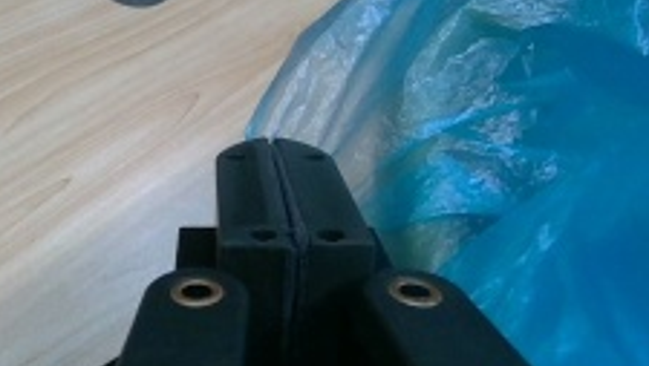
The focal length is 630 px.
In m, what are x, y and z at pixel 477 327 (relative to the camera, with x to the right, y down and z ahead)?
(0.016, 0.015, 0.071)

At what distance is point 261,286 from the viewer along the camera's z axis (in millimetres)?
82

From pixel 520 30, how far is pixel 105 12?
1.029ft

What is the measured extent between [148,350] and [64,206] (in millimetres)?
266

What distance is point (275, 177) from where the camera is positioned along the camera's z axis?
0.340ft

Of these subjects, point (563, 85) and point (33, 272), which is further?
point (33, 272)

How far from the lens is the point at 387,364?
0.07 metres

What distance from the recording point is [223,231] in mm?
84

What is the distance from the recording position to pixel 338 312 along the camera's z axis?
3.31 inches

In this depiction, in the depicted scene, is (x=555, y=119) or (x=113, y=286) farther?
(x=113, y=286)

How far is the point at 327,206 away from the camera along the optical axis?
9.3 cm

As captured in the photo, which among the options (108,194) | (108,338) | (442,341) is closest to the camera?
(442,341)

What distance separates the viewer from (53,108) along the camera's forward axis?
33.7cm

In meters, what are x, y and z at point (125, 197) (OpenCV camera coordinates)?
(-0.104, 0.008, 0.315)

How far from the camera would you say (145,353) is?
6.1 cm

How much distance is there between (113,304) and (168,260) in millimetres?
35

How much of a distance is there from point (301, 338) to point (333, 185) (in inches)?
1.03

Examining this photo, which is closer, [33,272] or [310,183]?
[310,183]

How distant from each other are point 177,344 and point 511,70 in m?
0.12

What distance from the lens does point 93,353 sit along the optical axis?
0.26 metres

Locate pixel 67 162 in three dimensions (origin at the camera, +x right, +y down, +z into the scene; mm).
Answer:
(-137, -11, 318)

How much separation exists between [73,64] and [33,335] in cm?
17.4

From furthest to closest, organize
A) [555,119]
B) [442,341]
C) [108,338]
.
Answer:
1. [108,338]
2. [555,119]
3. [442,341]
